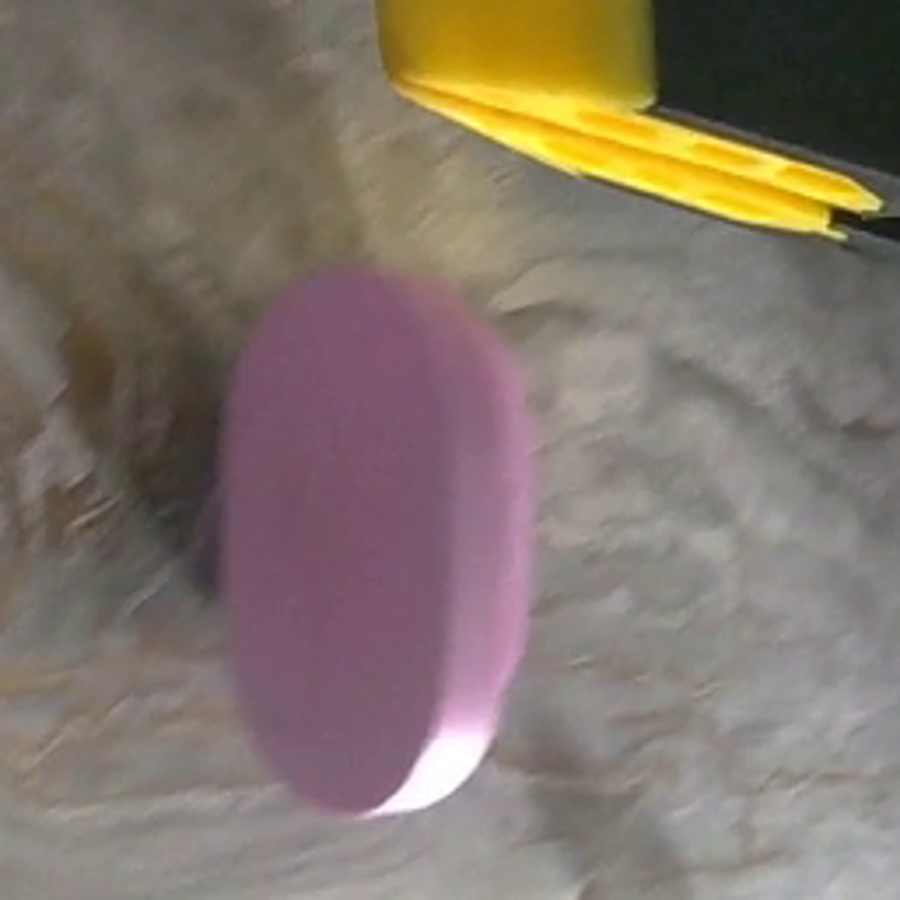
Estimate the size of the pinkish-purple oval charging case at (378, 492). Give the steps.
Physical span ≈ 5.5 cm
Opposite edges: (378, 274), (378, 814)
Span in pixels = 814 − 274 = 540 px
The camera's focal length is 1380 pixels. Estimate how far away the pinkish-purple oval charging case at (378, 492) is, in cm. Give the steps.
Distance = focal length × physical span ÷ span in pixels = 1380 × 5.5 ÷ 540 = 14.1 cm
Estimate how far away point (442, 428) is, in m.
0.13
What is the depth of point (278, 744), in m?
0.15
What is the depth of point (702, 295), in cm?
24.2
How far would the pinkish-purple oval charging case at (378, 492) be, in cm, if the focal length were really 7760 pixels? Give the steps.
Distance = focal length × physical span ÷ span in pixels = 7760 × 5.5 ÷ 540 = 79.0 cm
